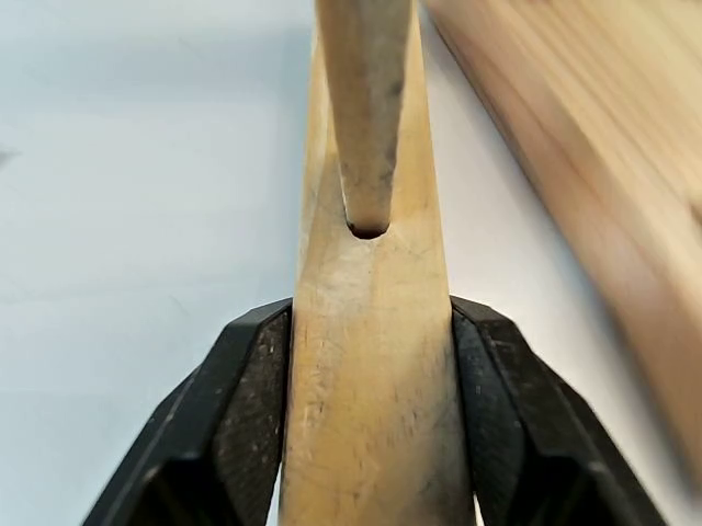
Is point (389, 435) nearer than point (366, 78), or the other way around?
point (366, 78)

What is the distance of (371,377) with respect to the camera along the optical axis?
7.6 centimetres

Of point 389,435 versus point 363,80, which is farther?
point 389,435

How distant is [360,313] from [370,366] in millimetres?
13

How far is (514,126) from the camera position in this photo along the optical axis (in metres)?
0.141

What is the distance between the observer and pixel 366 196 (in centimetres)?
7.5

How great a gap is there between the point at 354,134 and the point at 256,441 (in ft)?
0.195

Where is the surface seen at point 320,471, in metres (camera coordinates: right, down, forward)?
(-0.009, 0.039, 0.070)

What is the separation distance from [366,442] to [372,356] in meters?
0.018

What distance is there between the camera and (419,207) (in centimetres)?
9.5

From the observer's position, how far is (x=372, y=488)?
0.068m

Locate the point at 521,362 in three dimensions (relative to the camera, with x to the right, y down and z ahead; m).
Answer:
(0.029, 0.014, 0.062)

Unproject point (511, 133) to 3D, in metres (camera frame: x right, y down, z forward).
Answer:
(0.064, -0.066, 0.145)

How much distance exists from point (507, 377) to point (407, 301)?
1.18 inches

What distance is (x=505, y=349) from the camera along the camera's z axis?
6.5cm

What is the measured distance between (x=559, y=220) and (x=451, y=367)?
0.293 feet

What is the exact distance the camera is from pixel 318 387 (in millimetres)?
75

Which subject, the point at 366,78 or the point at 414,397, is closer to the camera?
the point at 366,78

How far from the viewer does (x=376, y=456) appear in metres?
0.070

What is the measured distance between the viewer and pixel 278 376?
0.246 feet

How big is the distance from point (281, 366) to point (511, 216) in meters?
0.108
